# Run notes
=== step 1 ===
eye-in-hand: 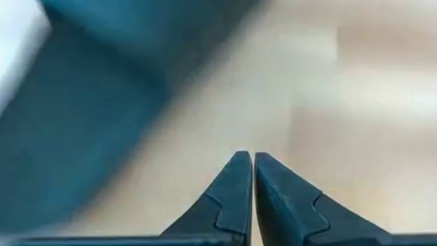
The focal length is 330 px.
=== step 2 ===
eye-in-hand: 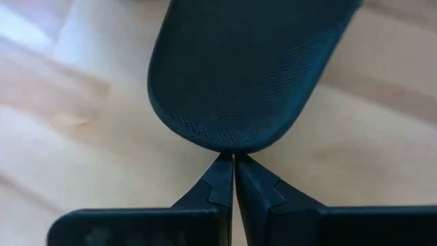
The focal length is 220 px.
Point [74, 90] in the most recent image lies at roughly 6 in from the camera.
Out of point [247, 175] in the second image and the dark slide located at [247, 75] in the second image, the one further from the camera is the dark slide located at [247, 75] in the second image.
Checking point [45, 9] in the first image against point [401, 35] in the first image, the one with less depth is point [401, 35] in the first image.
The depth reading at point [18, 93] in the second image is 6 in.
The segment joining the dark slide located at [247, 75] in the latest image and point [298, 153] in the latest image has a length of 2 in.
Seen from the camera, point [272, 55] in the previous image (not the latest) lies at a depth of 8 in.
